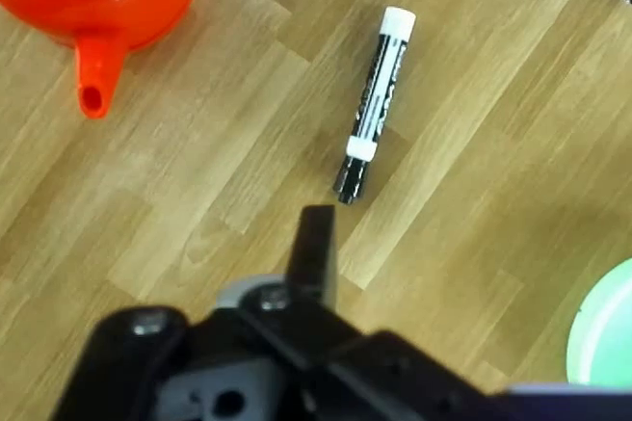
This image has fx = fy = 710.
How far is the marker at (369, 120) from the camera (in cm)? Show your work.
Physical size ≈ 12.1 cm
Edge pixels: (346, 203), (401, 9)
Size in pixels = sqrt((401 - 346)^2 + (203 - 9)^2) = 202 px
Depth = focal length * physical size / size in pixels = 710 * 12.1 / 202 = 42.5 cm
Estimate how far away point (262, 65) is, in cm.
43.6
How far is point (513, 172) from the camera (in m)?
0.448
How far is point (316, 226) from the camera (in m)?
0.145
